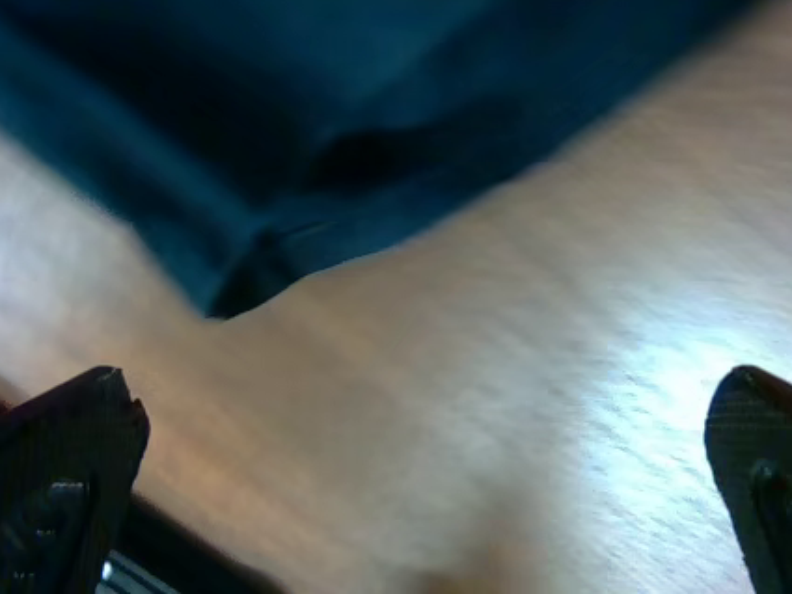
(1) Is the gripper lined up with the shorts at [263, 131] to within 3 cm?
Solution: no
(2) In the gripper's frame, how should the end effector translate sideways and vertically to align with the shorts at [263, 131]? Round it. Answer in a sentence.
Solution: Move the gripper 4 cm left and 4 cm up.
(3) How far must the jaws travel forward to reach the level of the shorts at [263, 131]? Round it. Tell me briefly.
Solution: 9 cm in the pointing direction.
